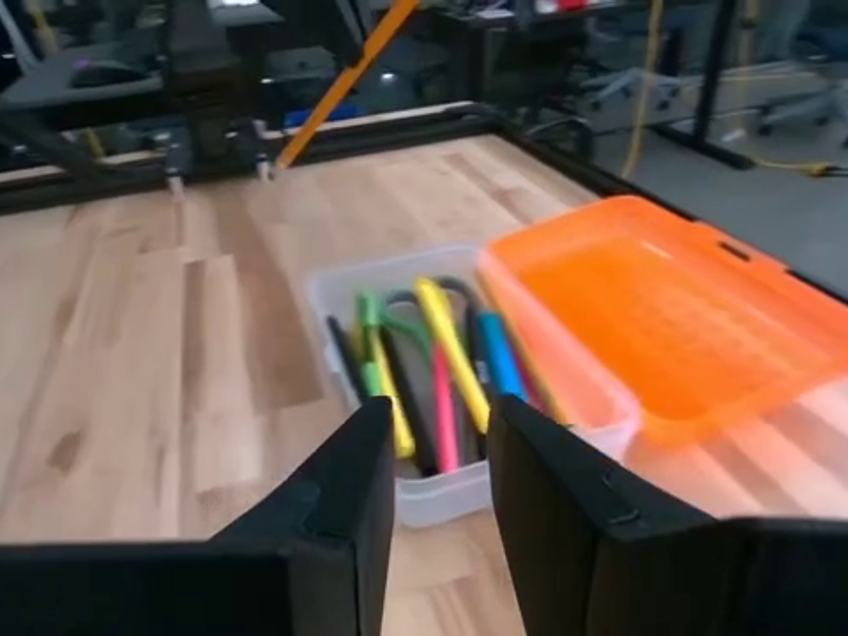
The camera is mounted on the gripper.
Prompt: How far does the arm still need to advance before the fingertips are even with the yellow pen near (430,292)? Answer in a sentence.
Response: The gripper's remaining advance to be level with the yellow pen near (430,292) is 26.9 cm.

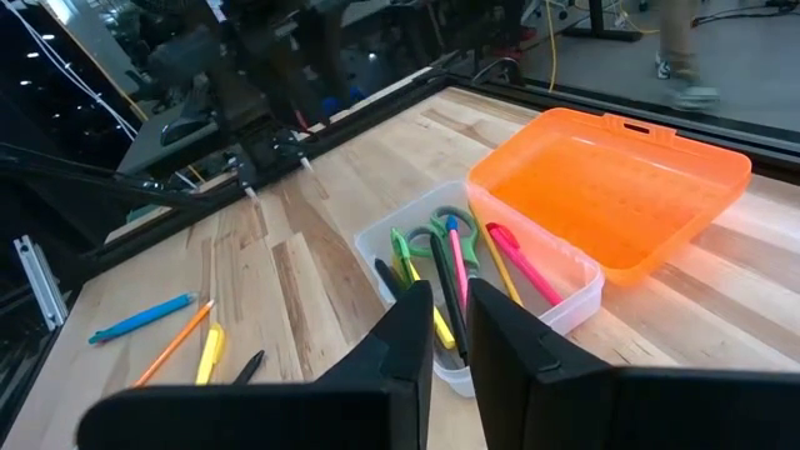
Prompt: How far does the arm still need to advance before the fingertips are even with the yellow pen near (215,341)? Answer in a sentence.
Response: The gripper's remaining advance to be level with the yellow pen near (215,341) is 24.3 cm.

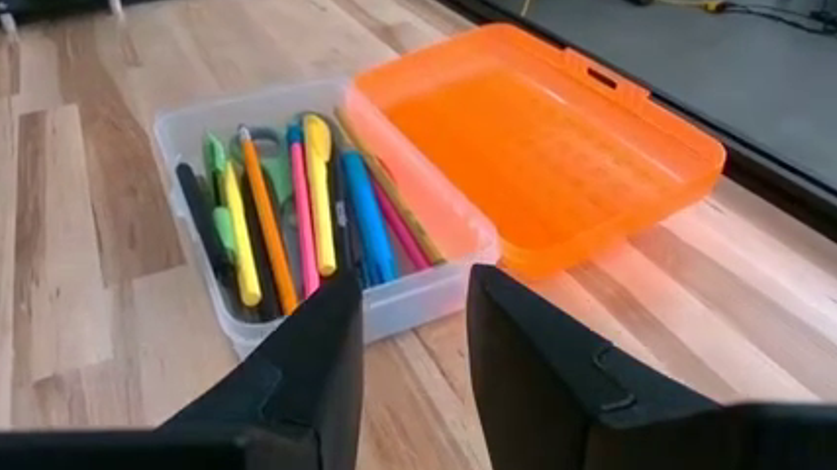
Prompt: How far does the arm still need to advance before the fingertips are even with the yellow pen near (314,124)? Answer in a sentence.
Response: The gripper's remaining advance to be level with the yellow pen near (314,124) is 30.1 cm.

